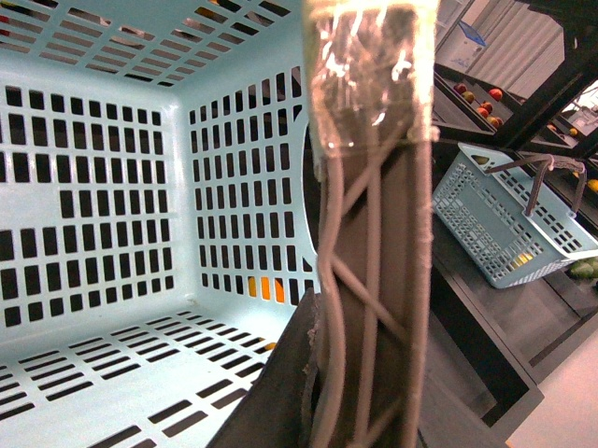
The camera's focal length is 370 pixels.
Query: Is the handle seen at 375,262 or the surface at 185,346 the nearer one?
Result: the handle seen at 375,262
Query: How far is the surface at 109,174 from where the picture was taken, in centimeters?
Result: ~31 centimeters
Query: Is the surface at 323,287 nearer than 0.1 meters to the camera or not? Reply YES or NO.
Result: YES
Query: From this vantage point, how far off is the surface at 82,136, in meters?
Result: ~0.29 meters
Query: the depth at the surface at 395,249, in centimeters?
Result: ~7 centimeters
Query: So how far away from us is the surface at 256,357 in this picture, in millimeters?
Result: ~272 millimeters
